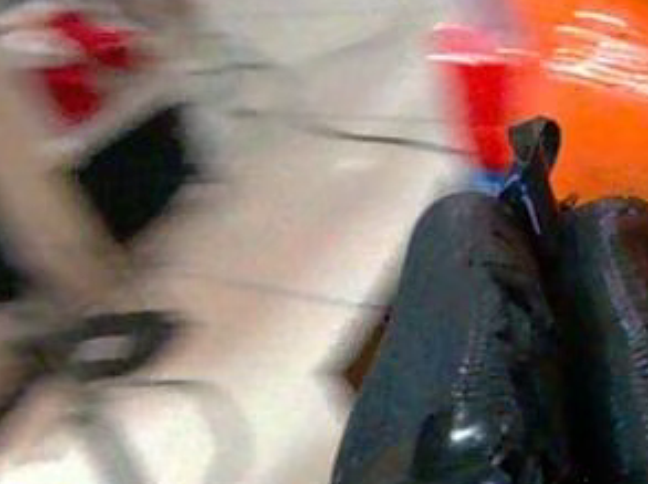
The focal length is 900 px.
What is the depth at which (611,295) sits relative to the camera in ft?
0.234

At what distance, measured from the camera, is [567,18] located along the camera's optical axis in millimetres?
149

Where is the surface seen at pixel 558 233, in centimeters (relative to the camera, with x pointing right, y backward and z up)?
(2.4, -8.8, 0.1)

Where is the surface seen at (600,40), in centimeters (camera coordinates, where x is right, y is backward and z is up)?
(4.6, -14.4, 3.4)

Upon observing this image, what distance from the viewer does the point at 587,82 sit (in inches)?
5.89

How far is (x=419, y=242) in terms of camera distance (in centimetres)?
8.3

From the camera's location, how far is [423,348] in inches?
2.65

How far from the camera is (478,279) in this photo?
7.0 centimetres

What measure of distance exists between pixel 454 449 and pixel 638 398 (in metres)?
0.014

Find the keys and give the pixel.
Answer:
(531, 151)

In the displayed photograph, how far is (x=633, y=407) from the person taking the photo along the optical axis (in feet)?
0.203

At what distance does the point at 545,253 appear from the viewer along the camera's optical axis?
0.086m
